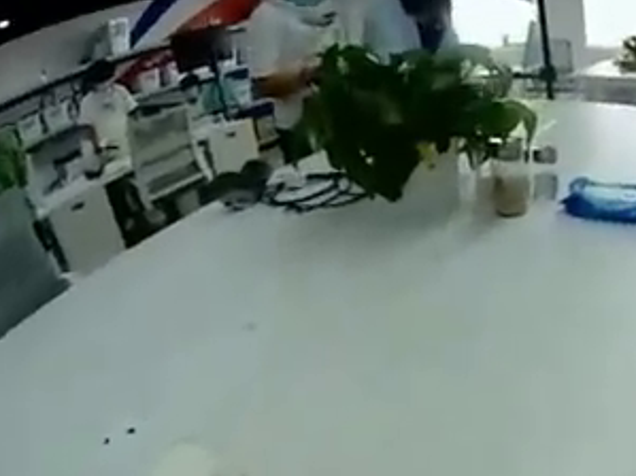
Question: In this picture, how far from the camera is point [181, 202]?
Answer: 115.4 inches

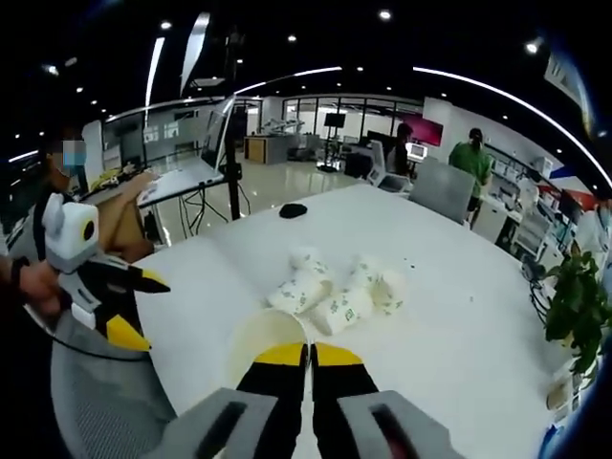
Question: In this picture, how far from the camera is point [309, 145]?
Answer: 193.8 inches

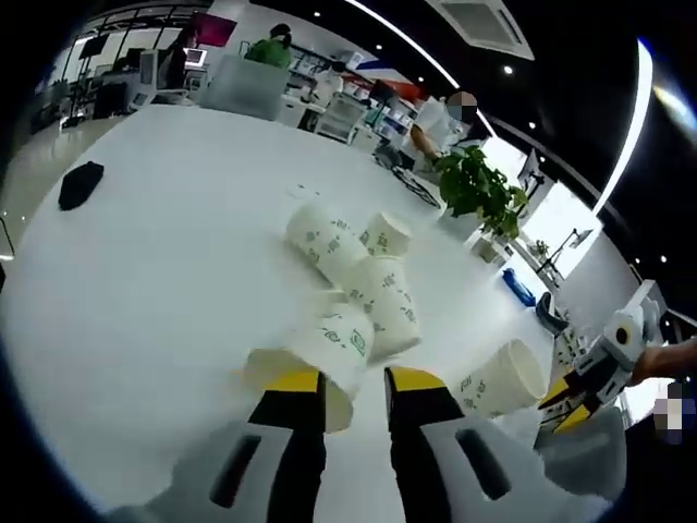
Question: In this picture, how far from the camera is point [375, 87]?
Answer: 115.8 inches

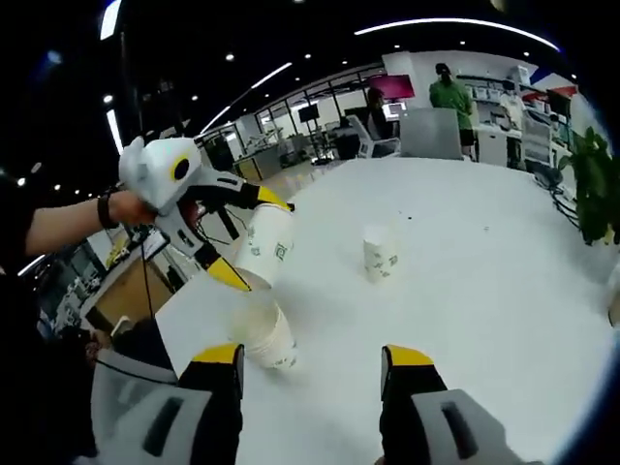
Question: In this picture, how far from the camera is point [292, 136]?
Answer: 195.0 inches

